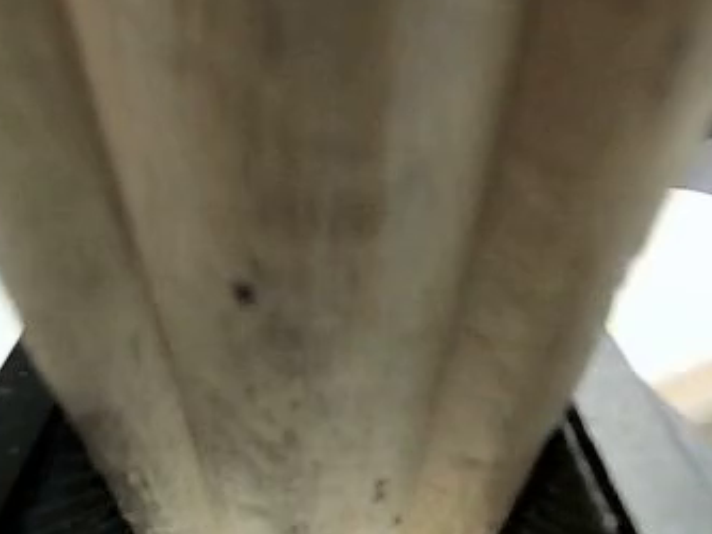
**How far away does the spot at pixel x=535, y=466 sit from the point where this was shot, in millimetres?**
The spot at pixel x=535, y=466 sits about 68 millimetres away.

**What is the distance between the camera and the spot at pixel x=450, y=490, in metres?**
Roughly 0.066 metres from the viewpoint.

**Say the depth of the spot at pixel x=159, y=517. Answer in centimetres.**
6.8 centimetres or so.

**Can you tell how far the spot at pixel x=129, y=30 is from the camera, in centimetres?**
About 3.5 centimetres from the camera.

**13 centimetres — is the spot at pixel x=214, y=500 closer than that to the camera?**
yes

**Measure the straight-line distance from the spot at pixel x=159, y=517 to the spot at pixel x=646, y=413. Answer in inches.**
approx 2.0 inches

